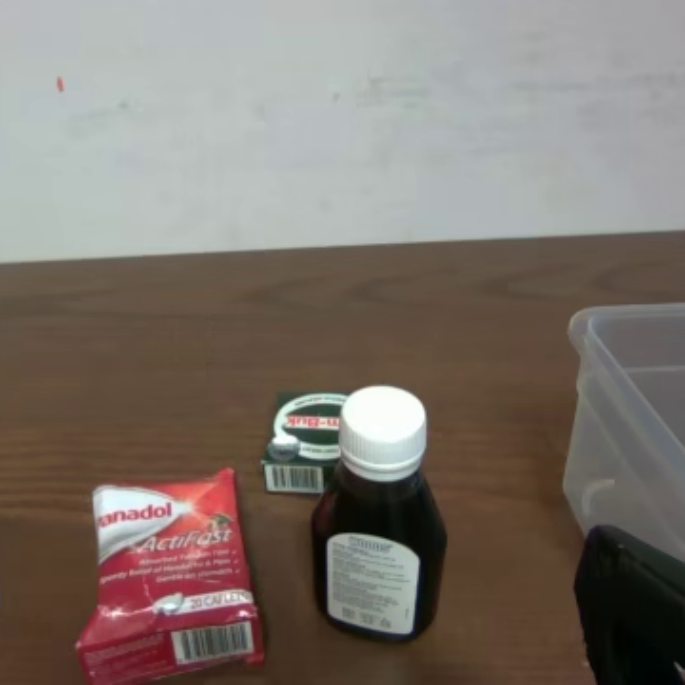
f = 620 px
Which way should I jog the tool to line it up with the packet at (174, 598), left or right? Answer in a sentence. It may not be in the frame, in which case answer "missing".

For alignment with the packet at (174, 598), the direction of travel is left.

